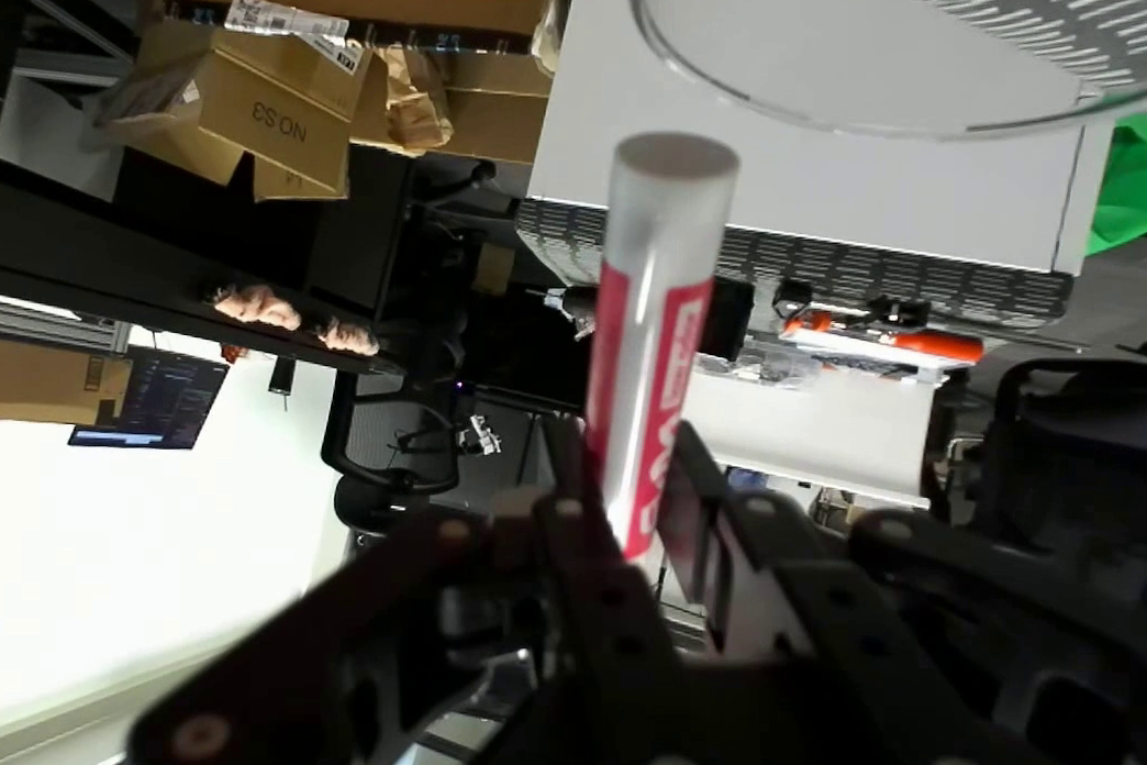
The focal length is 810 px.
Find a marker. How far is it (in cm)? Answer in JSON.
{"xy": [653, 346], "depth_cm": 12.6}
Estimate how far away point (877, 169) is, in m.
0.69
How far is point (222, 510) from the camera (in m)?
3.77
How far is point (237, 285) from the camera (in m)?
1.33
